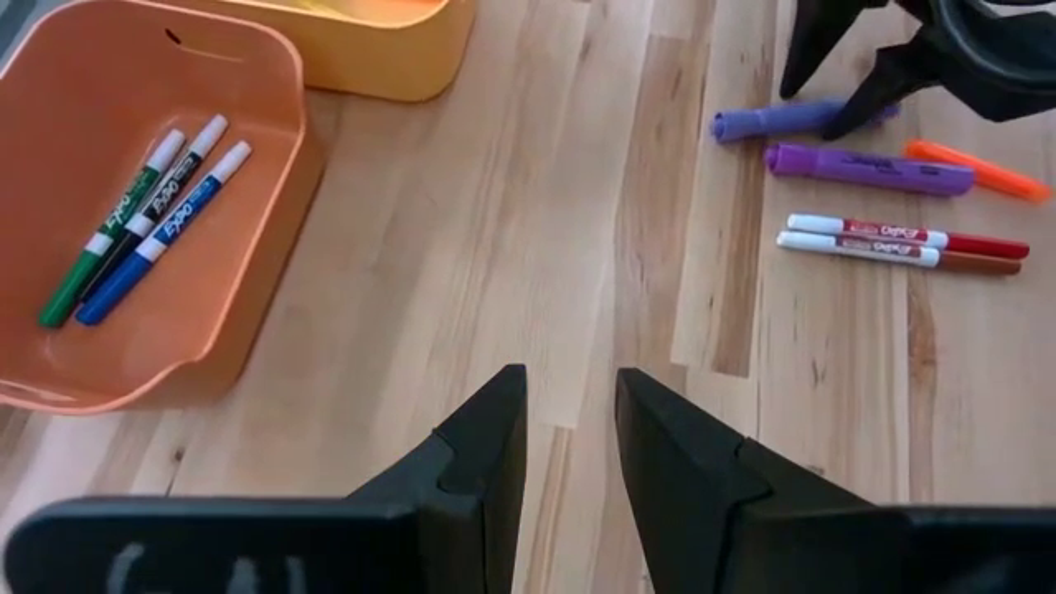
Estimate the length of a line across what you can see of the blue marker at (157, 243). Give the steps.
True size: about 13.6 cm
Edges: (82, 322), (250, 147)
Size in pixels = sqrt((250 - 82)^2 + (322 - 147)^2) = 243 px
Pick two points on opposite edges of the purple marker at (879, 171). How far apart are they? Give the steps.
True size: about 12.4 cm
Edges: (764, 156), (972, 183)
Size in pixels = sqrt((972 - 764)^2 + (183 - 156)^2) = 210 px
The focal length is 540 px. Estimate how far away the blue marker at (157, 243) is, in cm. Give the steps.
Depth = focal length * true size / size in pixels = 540 * 13.6 / 243 = 30.2 cm
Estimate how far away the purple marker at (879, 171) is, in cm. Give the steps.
Depth = focal length * true size / size in pixels = 540 * 12.4 / 210 = 31.9 cm
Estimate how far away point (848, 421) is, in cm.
28.6
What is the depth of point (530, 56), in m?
0.37
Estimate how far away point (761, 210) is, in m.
0.33
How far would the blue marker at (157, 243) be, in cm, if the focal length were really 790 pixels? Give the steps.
Depth = focal length * true size / size in pixels = 790 * 13.6 / 243 = 44.2 cm
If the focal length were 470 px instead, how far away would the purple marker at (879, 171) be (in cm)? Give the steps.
Depth = focal length * true size / size in pixels = 470 * 12.4 / 210 = 27.8 cm
